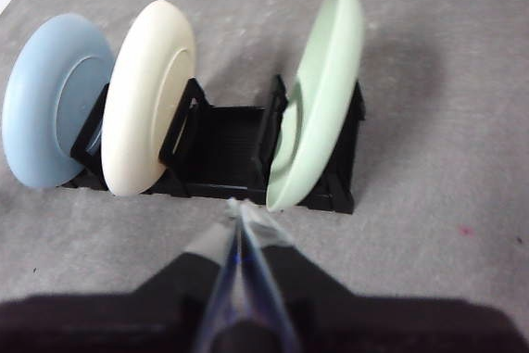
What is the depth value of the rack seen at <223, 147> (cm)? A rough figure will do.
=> Approximately 48 cm
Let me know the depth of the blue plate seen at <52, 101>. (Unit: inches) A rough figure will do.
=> Approximately 16 in
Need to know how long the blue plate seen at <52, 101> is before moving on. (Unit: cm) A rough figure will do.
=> Approximately 19 cm
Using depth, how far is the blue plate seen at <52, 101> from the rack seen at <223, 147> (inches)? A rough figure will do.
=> Approximately 7 in
